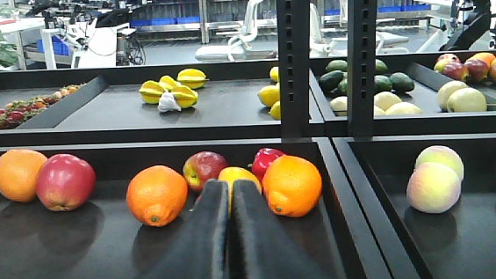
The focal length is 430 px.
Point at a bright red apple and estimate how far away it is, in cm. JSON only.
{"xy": [66, 182], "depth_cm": 71.3}
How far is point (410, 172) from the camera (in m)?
0.799
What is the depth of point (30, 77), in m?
1.647
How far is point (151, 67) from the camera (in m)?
1.591
